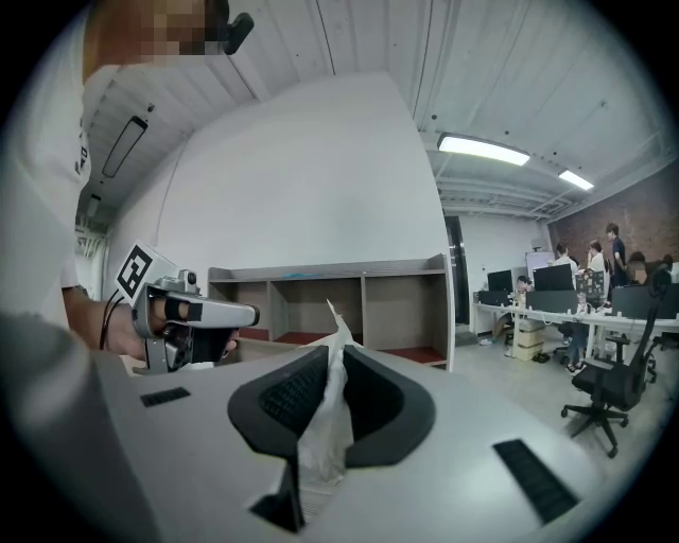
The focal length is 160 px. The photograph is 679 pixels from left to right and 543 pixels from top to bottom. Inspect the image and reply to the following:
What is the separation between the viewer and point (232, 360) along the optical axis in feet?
1.977

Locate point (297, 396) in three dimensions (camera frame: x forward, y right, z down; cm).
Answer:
(6.8, -2.2, 6.5)

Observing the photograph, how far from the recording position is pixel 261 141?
76.9 centimetres

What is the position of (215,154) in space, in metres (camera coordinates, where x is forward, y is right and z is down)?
(0.836, -0.915, -0.841)

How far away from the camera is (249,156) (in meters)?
0.765

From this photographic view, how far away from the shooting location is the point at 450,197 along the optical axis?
8.975 ft

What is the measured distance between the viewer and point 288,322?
605 millimetres

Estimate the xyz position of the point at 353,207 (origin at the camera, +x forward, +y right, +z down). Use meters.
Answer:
(0.632, 0.052, -0.255)

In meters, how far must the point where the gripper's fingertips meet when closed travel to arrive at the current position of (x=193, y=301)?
0.153

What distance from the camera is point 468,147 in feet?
3.453

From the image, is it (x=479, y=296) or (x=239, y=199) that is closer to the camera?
(x=239, y=199)

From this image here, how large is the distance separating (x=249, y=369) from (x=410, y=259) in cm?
60.5

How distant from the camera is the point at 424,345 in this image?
1.738 ft

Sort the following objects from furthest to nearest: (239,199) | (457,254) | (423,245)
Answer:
(457,254), (239,199), (423,245)

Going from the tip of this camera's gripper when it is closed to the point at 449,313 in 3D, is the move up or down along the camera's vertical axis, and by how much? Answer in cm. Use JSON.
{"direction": "down", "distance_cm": 7.9}

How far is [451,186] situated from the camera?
214.2cm

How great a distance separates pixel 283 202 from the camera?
683 millimetres

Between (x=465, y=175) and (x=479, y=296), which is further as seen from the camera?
(x=479, y=296)

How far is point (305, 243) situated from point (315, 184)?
28.3cm

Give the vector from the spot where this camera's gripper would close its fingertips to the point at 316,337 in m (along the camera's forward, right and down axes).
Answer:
(0.425, -0.079, 0.187)

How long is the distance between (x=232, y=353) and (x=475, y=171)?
348.4 centimetres

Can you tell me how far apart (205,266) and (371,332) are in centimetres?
90.2

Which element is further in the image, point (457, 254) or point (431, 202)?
point (457, 254)

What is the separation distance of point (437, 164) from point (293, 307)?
100.54 inches

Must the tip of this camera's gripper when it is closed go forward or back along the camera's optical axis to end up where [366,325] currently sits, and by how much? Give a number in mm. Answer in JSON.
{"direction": "forward", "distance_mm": 341}

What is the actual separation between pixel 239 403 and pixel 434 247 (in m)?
0.675

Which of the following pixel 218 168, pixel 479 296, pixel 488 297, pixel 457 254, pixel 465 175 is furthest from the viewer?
pixel 457 254
